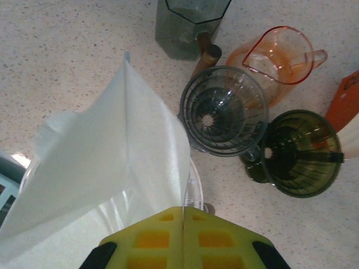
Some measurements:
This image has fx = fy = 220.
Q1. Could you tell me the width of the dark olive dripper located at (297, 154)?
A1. 103 millimeters

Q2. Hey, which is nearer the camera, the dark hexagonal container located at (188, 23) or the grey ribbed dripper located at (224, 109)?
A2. the dark hexagonal container

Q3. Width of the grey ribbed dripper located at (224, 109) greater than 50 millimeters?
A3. yep

